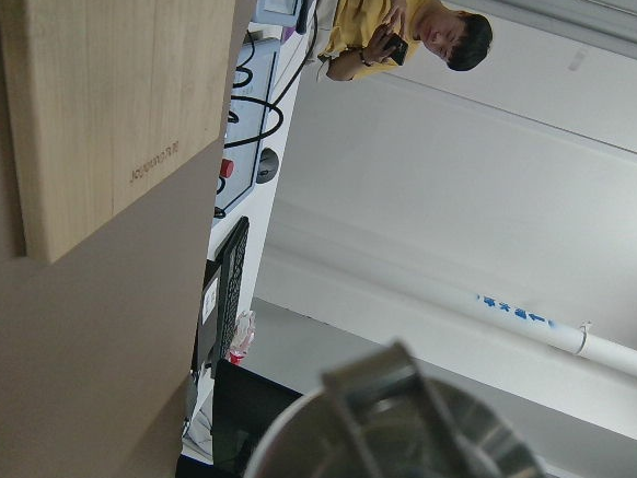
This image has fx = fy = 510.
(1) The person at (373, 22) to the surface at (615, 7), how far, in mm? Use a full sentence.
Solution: The distance of the person at (373, 22) from the surface at (615, 7) is about 1631 mm.
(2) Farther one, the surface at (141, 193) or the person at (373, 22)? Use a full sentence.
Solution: Between the surface at (141, 193) and the person at (373, 22), the object deeper in the scene is the person at (373, 22).
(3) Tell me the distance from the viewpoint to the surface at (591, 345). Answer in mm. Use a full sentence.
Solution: The image puts the surface at (591, 345) at a depth of 2360 mm.
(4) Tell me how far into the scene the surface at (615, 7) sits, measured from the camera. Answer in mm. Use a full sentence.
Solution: Relative to the camera, the surface at (615, 7) sits at a depth of 401 mm.
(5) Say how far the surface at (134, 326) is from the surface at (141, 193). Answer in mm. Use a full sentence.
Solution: In the real scene, the surface at (134, 326) and the surface at (141, 193) are separated by 178 mm, point to point.
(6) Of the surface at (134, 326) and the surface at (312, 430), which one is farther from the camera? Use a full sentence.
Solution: Of the surface at (312, 430) and the surface at (134, 326), the more distant from the viewpoint is the surface at (134, 326).
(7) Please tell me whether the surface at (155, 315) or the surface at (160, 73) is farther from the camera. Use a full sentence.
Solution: Of the two, the surface at (155, 315) and the surface at (160, 73), the farther is the surface at (155, 315).
